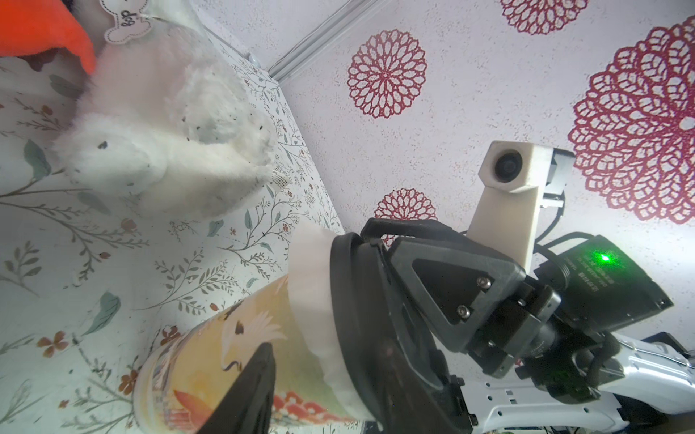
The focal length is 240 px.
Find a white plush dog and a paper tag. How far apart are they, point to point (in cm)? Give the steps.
White plush dog: at (167, 139), depth ≈ 17.1 cm
Paper tag: at (134, 26), depth ≈ 18.7 cm
Gap across the image ≈ 9.5 cm
Depth gap = 18.7 − 17.1 = 1.6 cm
Total distance = √(gap across the image² + depth gap²) = √(9.5² + 1.6²) = 9.6 cm
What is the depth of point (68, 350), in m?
0.141
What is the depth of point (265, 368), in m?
0.077
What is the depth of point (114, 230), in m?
0.183
